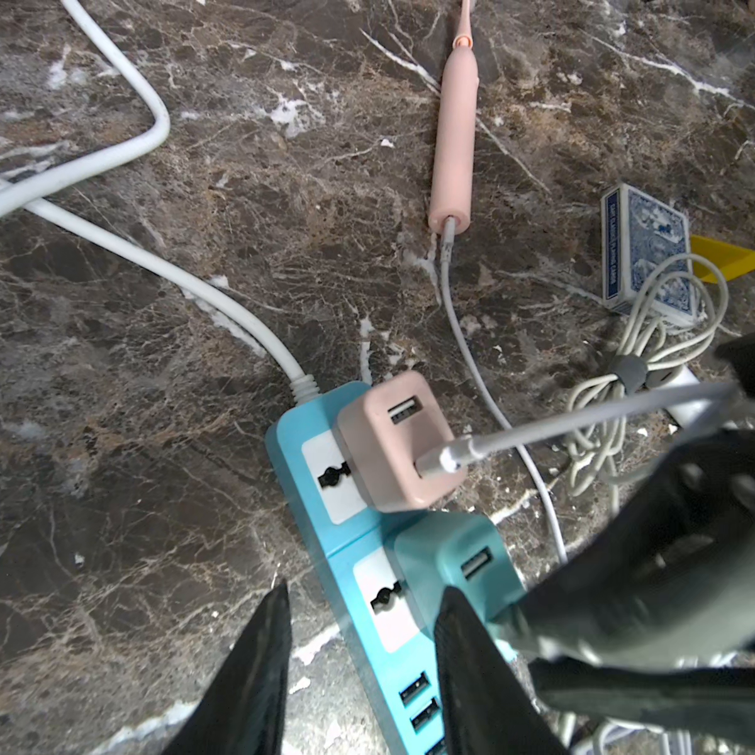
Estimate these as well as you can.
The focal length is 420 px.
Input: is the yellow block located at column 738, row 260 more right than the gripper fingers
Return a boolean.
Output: true
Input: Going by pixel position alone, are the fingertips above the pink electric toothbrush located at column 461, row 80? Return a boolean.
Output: false
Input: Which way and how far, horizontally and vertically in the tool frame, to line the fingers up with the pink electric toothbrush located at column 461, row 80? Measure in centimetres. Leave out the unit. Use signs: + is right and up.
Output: [+7.1, +12.0]
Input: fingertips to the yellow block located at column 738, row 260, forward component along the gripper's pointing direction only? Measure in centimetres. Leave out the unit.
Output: 24.7
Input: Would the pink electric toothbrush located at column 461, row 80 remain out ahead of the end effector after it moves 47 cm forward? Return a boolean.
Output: false
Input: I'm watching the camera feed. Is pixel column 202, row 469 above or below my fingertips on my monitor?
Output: above
